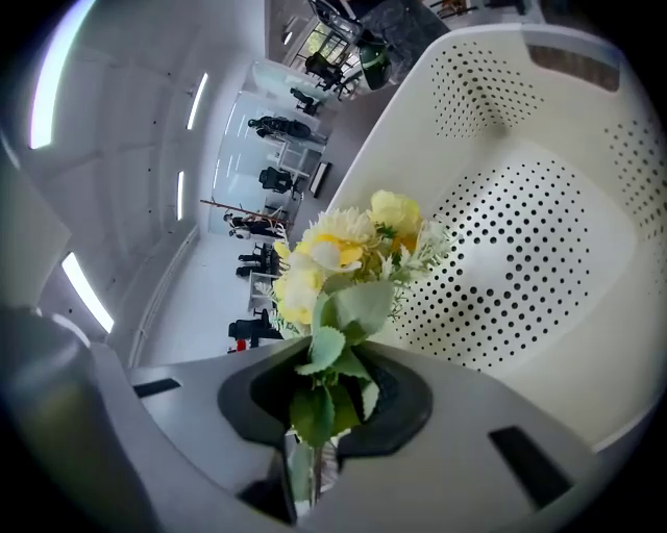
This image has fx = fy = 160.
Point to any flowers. (349,255)
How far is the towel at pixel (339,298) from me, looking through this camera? Not in this picture.
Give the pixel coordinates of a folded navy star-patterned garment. Folded navy star-patterned garment not visible.
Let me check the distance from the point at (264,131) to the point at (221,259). 3.62 m.
